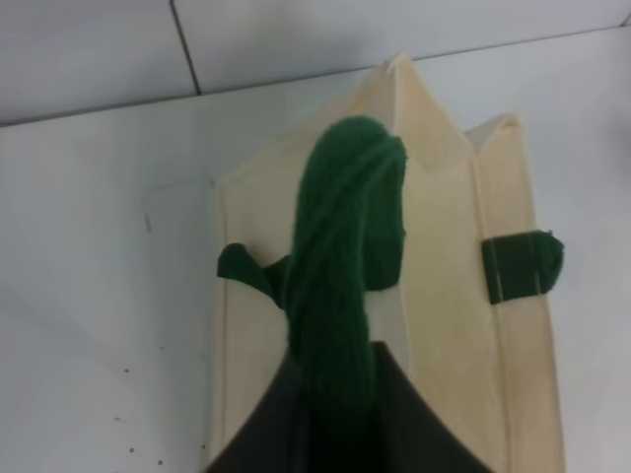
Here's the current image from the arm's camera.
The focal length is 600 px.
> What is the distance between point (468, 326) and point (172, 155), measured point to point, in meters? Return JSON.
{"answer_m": 0.289}
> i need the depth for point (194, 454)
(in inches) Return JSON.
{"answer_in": 18.3}
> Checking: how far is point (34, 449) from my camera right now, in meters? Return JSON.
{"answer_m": 0.462}
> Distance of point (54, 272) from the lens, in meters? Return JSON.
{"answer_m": 0.494}
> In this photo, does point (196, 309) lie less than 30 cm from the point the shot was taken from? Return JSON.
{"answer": false}
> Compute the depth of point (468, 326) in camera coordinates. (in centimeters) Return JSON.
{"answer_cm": 48.0}
